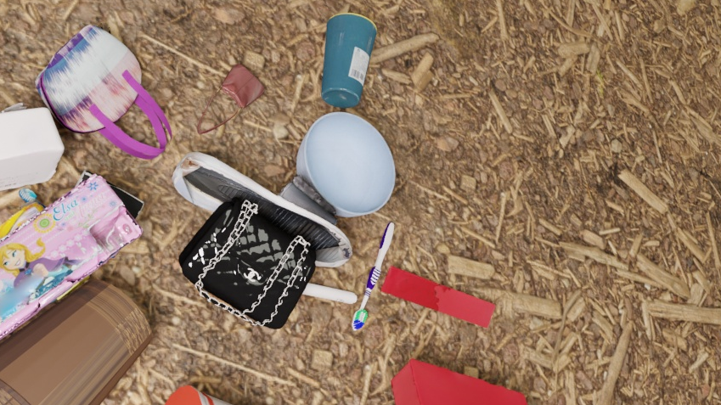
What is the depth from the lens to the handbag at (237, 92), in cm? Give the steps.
Edges: (254, 74), (197, 131)
Actual size across the view ≈ 11.2 cm
Apparent size = √((254 - 197)² + (131 - 74)²) = 81 px
Focal length ≈ 780 px
Depth = focal length · actual size / apparent size = 780 · 11.2 / 81 = 107.9 cm
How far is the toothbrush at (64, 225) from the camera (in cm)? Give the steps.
Edges: (18, 240), (119, 240)
Actual size across the view ≈ 12.0 cm
Apparent size = 119 - 18 = 101 px
Depth = focal length · actual size / apparent size = 780 · 12.0 / 101 = 92.7 cm
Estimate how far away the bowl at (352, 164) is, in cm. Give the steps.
Edges: (345, 112), (345, 217)
Actual size across the view ≈ 15.0 cm
Apparent size = 217 - 112 = 105 px
Depth = focal length · actual size / apparent size = 780 · 15.0 / 105 = 111.4 cm
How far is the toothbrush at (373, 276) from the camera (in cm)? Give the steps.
Edges: (394, 224), (355, 331)
Actual size across the view ≈ 16.7 cm
Apparent size = √((394 - 355)² + (331 - 224)²) = 114 px
Depth = focal length · actual size / apparent size = 780 · 16.7 / 114 = 114.3 cm
